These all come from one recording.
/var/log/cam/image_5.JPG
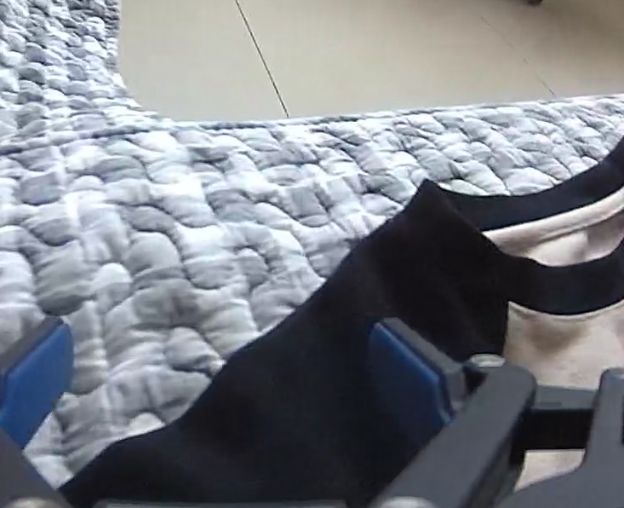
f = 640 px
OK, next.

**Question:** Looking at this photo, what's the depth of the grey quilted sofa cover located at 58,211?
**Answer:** 19.7 cm

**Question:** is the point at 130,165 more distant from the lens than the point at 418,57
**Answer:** no

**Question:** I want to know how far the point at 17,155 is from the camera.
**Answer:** 22.7 cm

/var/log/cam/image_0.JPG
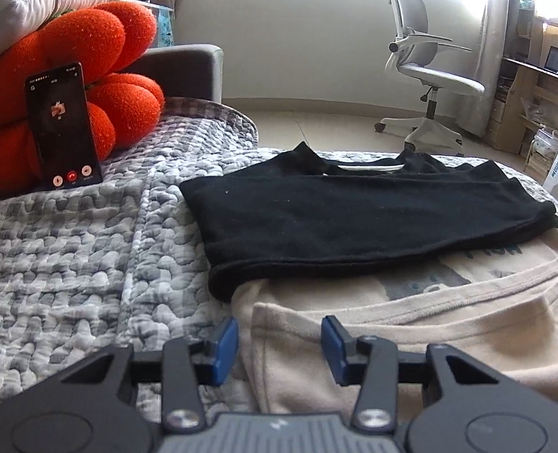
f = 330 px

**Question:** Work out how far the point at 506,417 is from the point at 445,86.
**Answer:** 179.6 cm

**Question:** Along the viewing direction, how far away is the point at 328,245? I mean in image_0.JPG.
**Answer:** 22.9 cm

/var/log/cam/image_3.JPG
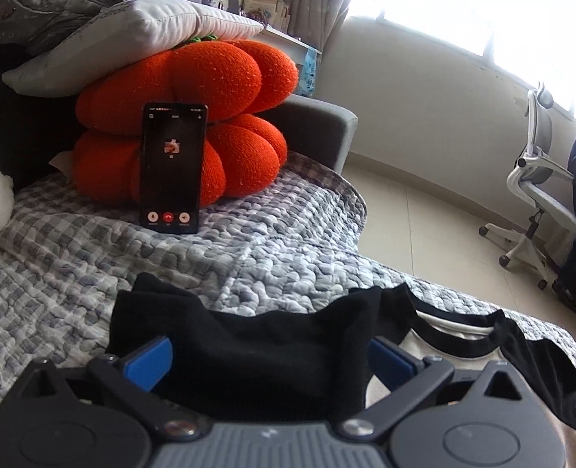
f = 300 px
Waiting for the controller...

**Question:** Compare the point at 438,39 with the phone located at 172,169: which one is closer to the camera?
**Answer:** the phone located at 172,169

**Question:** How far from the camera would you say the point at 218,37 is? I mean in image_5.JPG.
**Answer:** 110.9 cm

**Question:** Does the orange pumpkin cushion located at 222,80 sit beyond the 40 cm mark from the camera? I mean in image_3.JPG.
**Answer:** no

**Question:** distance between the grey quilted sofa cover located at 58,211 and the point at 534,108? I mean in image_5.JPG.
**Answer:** 27.0 cm

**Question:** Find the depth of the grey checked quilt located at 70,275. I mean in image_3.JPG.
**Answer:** 26.3 cm

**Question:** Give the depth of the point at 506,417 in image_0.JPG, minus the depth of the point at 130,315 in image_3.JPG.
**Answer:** -13.6 cm

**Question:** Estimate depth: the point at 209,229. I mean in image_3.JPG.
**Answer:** 38.4 cm

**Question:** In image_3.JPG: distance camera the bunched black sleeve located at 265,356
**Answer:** 18.7 cm

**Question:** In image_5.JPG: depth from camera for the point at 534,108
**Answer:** 34.8 cm

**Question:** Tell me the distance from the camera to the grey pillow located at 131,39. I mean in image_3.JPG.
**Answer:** 26.8 cm

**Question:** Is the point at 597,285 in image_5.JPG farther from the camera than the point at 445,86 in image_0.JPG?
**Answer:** no

